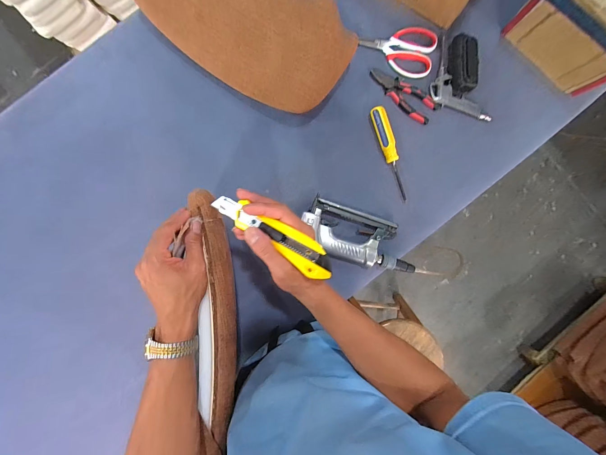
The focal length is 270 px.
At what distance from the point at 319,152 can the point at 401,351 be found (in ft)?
1.337

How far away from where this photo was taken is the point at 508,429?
22.1 cm

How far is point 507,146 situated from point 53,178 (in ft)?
3.172

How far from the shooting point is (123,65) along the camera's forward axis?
562mm

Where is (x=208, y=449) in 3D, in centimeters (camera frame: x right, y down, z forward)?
(-12.2, 28.5, 34.6)

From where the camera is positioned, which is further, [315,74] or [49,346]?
[49,346]

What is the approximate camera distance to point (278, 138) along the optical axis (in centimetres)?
56.3

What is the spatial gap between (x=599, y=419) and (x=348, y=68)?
4.708ft

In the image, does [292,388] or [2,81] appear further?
[2,81]

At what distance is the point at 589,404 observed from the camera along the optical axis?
3.222 feet

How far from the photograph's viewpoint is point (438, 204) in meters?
0.584

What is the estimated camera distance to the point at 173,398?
300mm

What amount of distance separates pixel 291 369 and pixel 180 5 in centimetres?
67.0

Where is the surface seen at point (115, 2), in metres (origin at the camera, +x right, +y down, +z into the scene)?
(-0.754, -0.905, 1.082)

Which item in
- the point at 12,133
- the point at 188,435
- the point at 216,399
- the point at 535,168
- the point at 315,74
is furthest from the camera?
the point at 535,168

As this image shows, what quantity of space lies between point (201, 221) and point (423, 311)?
1.255 metres

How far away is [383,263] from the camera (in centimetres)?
54.6

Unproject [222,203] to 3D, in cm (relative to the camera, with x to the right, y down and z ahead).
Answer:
(-10.1, -3.0, 33.7)

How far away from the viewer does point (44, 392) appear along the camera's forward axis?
585 millimetres

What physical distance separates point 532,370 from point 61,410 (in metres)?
1.652

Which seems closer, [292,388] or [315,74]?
[292,388]

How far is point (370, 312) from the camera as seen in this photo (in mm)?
1272

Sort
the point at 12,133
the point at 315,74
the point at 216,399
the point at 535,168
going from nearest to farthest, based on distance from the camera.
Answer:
the point at 216,399
the point at 315,74
the point at 12,133
the point at 535,168
